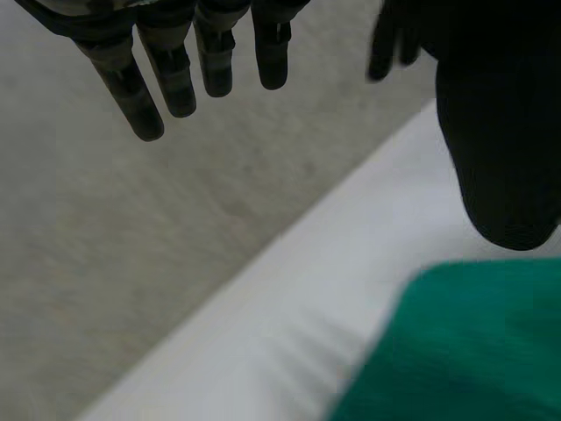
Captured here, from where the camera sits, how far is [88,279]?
574 millimetres

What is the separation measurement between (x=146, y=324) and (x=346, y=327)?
0.418m

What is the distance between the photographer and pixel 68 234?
22.20 inches

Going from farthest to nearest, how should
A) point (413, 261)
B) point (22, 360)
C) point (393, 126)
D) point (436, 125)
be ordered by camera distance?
point (393, 126)
point (436, 125)
point (22, 360)
point (413, 261)

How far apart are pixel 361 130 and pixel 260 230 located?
333 mm

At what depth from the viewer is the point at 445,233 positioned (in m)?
0.361

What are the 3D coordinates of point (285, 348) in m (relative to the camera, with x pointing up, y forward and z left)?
(-0.146, 0.371, -0.004)

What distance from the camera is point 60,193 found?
56.0 centimetres

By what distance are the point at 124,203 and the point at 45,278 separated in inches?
6.73

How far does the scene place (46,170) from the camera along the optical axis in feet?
1.812

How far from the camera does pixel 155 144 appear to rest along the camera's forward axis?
618mm

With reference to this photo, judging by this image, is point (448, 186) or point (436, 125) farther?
point (436, 125)

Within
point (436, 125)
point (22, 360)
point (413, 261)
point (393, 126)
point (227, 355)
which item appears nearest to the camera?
point (413, 261)

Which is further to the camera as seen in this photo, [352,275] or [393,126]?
[393,126]

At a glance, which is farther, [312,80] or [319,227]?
[312,80]

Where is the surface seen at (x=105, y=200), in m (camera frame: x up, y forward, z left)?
(0.022, 0.586, 0.301)

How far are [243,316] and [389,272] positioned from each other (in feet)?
0.787

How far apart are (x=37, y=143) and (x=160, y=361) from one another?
408 mm

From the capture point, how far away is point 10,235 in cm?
53.4

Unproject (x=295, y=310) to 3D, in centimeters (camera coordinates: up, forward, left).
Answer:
(-11.9, 42.2, -1.8)

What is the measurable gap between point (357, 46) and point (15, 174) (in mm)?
720

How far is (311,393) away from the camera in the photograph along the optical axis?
0.293 metres

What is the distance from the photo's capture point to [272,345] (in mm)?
392
